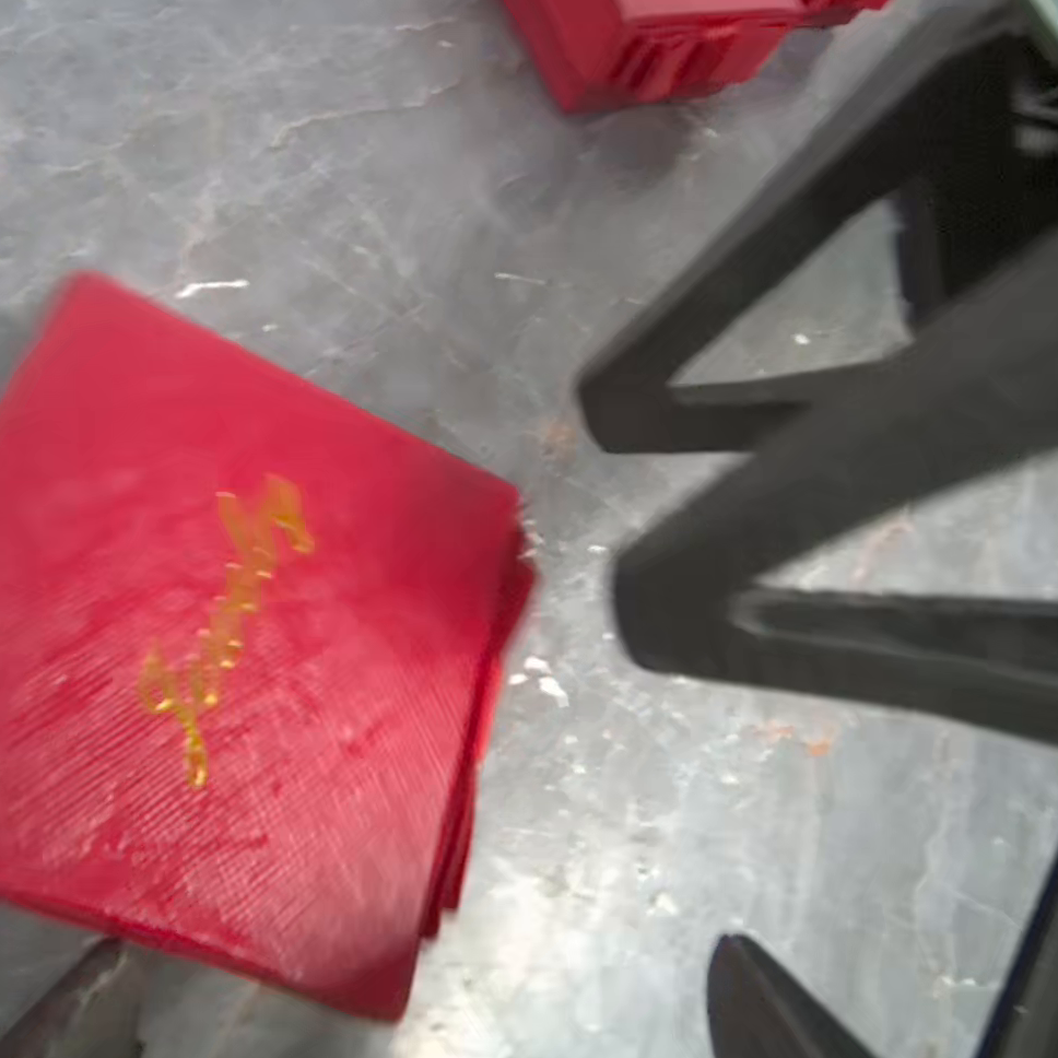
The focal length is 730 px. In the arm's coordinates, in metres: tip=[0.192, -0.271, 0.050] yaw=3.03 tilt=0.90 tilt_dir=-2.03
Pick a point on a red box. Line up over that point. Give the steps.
Red box: at (163, 666)
Going straight down, the gripper lands at: (401, 954)
Gap right in the image: about -0.035 m
Gap up in the image: about 0.035 m
Image right, in the arm's axes = (cos(yaw), sin(yaw)) = (cos(3.03), sin(3.03)) = (-0.994, 0.111)
Image up, in the arm's axes = (-sin(yaw), cos(yaw)) = (-0.111, -0.994)
Move = gap right * image right + gap up * image up = -0.035 * (-0.994, 0.111) + 0.035 * (-0.111, -0.994) = (0.031, -0.039) m
Target = tip + move = (0.192, -0.271) + (0.031, -0.039) = (0.223, -0.310) m
Distance to move = sqrt(0.031^2 + (-0.039)^2) = 0.050 m
Already lined up (within 0.02 m)? 0.050 >= 0.02, so no
